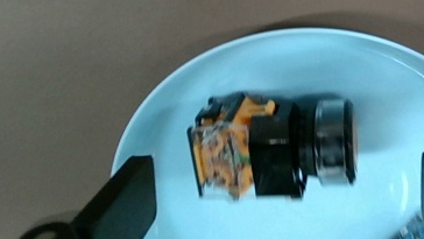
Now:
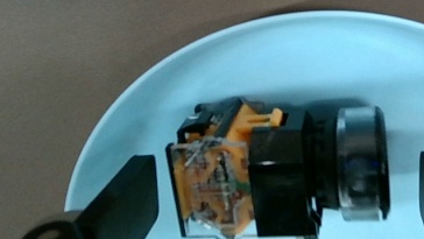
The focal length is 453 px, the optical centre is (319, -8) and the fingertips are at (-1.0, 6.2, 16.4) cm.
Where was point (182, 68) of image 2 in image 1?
[199, 69]
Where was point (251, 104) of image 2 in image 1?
[251, 97]
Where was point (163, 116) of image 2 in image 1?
[185, 105]
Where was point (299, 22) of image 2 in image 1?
[290, 36]
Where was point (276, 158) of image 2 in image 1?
[269, 139]
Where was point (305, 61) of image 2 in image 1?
[294, 64]
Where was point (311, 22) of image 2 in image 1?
[299, 36]
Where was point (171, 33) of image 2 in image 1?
[189, 42]
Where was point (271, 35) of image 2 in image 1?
[269, 45]
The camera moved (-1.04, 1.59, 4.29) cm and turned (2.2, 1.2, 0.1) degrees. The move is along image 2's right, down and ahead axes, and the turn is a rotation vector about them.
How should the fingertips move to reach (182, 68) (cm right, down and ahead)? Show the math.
Match in image 1: (199, 69)
Lens distortion: small
With the camera's turn undone = (199, 69) rotated by (-2.2, -1.2, -0.1) degrees = (188, 88)
Disparity in y = 88 - 68 = 20 px
Pixels from centre = 88 - (-8) = 96 px
Depth = (focal length · move down - pixels from centre · move ahead) / disparity = (453 · 1.59 - 96 · 4.29) / 20 = (720.27 - 411.84) / 20 = 308.43 / 20 = 15.4 cm
Right of the camera = (x - centre x) · depth / focal length = (182 - 319) · 15.4 / 453 = -4.7 cm
Down from the camera = (y - centre y) · depth / focal length = (68 - (-8)) · 15.4 / 453 = 2.6 cm
From the fingertips = (right, down, depth) - fingertips = (-4.7, 2.6, 15.4) - (-1.0, 6.2, 16.4) = (-3.7, -3.6, -1.0) cm
Is that point where the fingertips would close? no
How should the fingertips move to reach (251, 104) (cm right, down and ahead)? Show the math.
Match in image 1: (251, 97)
Lens distortion: small
With the camera's turn undone = (251, 97) rotated by (-2.2, -1.2, -0.1) degrees = (241, 116)
Disparity in y = 116 - 104 = 12 px
Pixels from centre = 116 - (-8) = 124 px
Depth = (focal length · move down - pixels from centre · move ahead) / disparity = (453 · 1.59 - 124 · 4.29) / 12 = (720.27 - 531.96) / 12 = 188.31 / 12 = 15.7 cm
Right of the camera = (x - centre x) · depth / focal length = (251 - 319) · 15.7 / 453 = -2.4 cm
Down from the camera = (y - centre y) · depth / focal length = (104 - (-8)) · 15.7 / 453 = 3.9 cm
From the fingertips = (right, down, depth) - fingertips = (-2.4, 3.9, 15.7) - (-1.0, 6.2, 16.4) = (-1.4, -2.3, -0.7) cm
Is that point where the fingertips would close? no
